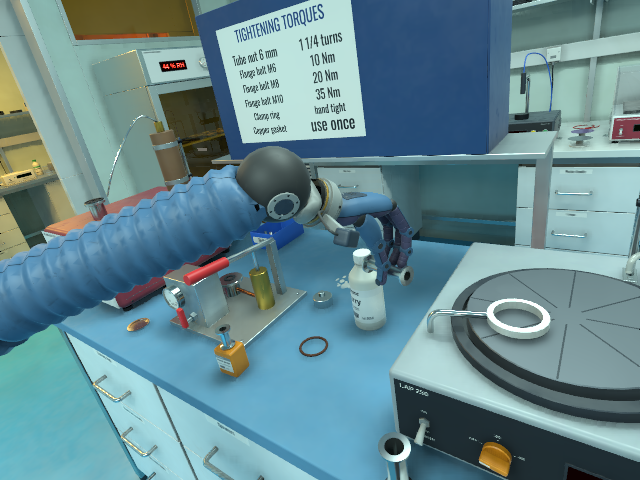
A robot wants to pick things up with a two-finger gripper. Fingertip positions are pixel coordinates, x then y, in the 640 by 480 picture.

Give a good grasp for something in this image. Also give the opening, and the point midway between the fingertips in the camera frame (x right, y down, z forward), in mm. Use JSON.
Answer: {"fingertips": [[486, 329], [554, 321]], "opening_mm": 89, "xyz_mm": [266, 114, 502]}

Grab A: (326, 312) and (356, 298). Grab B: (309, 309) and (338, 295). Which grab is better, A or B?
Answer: B

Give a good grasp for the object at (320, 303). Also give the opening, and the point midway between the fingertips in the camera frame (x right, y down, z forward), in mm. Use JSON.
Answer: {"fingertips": [[310, 304], [336, 299]], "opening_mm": 66, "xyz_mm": [9, 150, 919]}

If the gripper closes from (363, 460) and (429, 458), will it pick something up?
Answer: Yes

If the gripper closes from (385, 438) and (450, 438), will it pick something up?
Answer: No

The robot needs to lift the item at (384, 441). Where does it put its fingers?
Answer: [[372, 464], [420, 462]]

